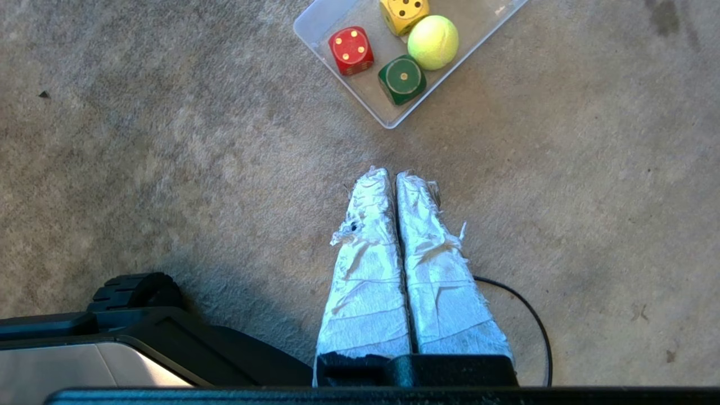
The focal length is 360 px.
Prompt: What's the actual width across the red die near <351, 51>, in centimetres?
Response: about 5.0 cm

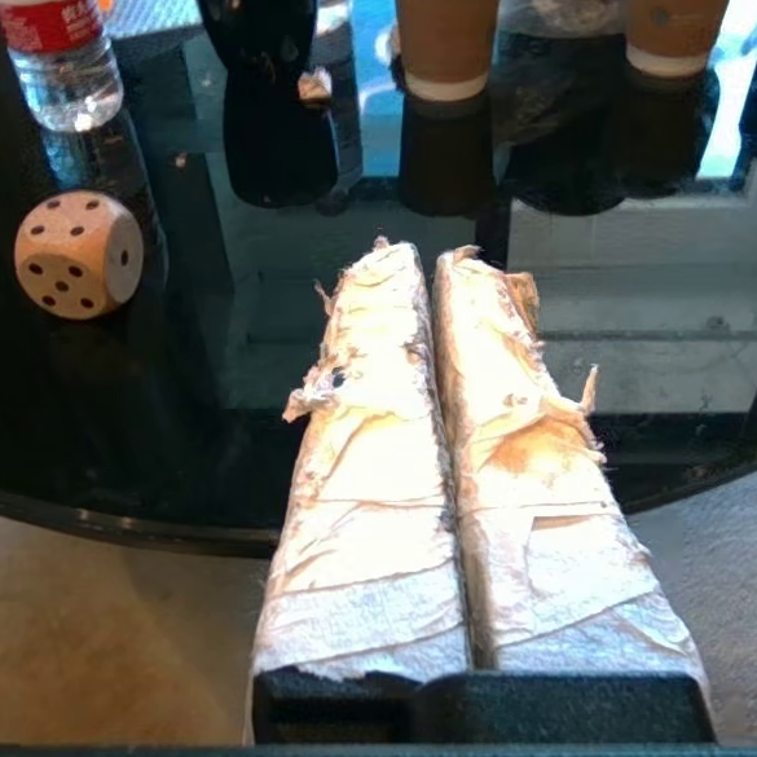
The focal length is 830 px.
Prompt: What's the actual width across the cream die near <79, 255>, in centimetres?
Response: about 6.6 cm

